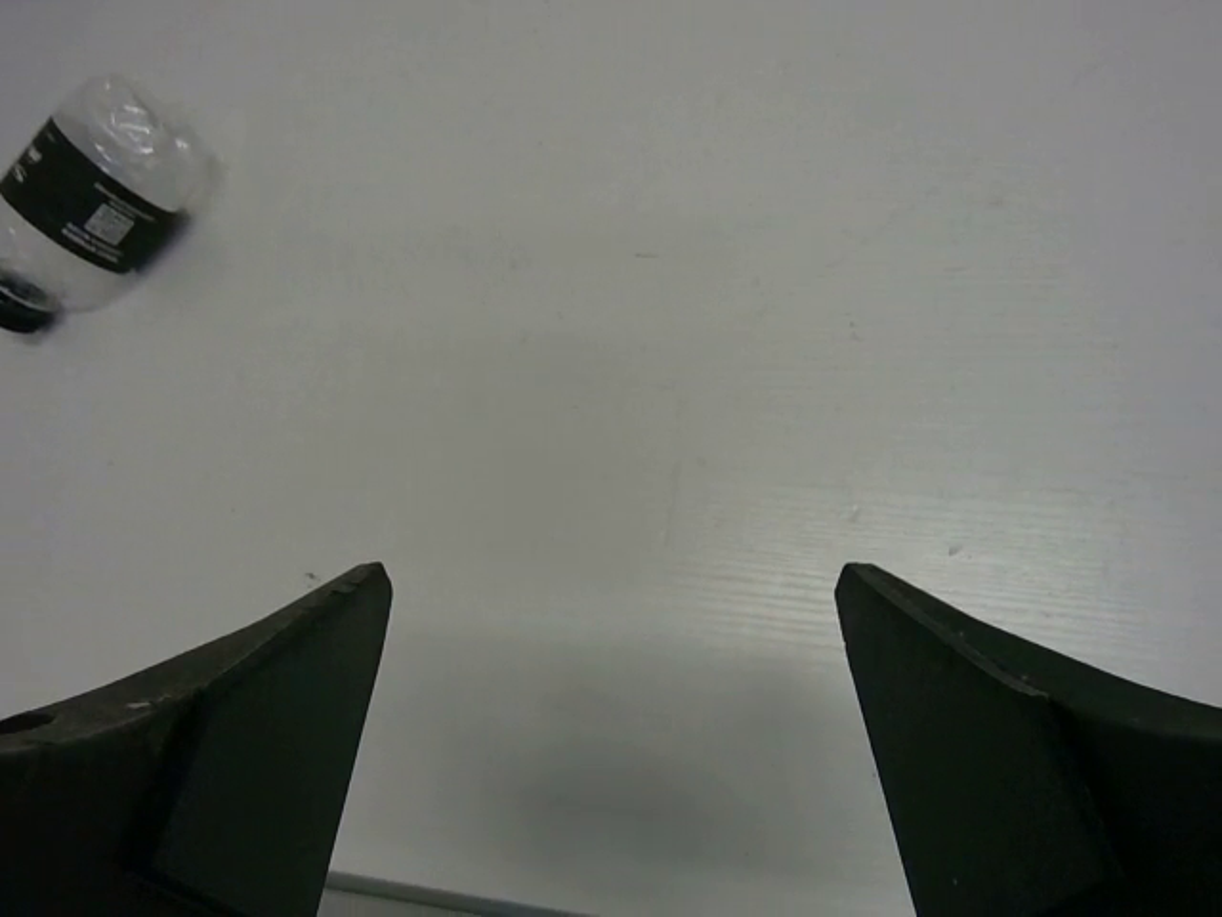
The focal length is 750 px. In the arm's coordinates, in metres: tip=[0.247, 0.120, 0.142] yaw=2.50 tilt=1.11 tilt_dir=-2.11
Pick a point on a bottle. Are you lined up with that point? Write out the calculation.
Bottle: at (111, 176)
Where the gripper would land, going straight down: (695, 622)
Error right in the image ~ -0.259 m
Error up in the image ~ 0.205 m
Image right, in the arm's axes = (cos(yaw), sin(yaw)) = (cos(2.50), sin(2.50)) = (-0.801, 0.598)
Image up, in the arm's axes = (-sin(yaw), cos(yaw)) = (-0.598, -0.801)
Move = error right * image right + error up * image up = -0.259 * (-0.801, 0.598) + 0.205 * (-0.598, -0.801) = (0.085, -0.319) m
Goal = tip + move = (0.247, 0.120) + (0.085, -0.319) = (0.332, -0.199) m
Length of the move = sqrt(0.085**2 + (-0.319)**2) = 0.330 m
Lined up (within 0.02 m)? 0.330 >= 0.02, so no
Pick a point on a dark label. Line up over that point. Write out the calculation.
Dark label: at (52, 186)
Where the gripper would land, going straight down: (695, 622)
Error right in the image ~ -0.283 m
Error up in the image ~ 0.199 m
Image right, in the arm's axes = (cos(yaw), sin(yaw)) = (cos(2.50), sin(2.50)) = (-0.801, 0.598)
Image up, in the arm's axes = (-sin(yaw), cos(yaw)) = (-0.598, -0.801)
Move = error right * image right + error up * image up = -0.283 * (-0.801, 0.598) + 0.199 * (-0.598, -0.801) = (0.108, -0.329) m
Goal = tip + move = (0.247, 0.120) + (0.108, -0.329) = (0.355, -0.209) m
Length of the move = sqrt(0.108**2 + (-0.329)**2) = 0.346 m
Already lined up (within 0.02 m)? 0.346 >= 0.02, so no
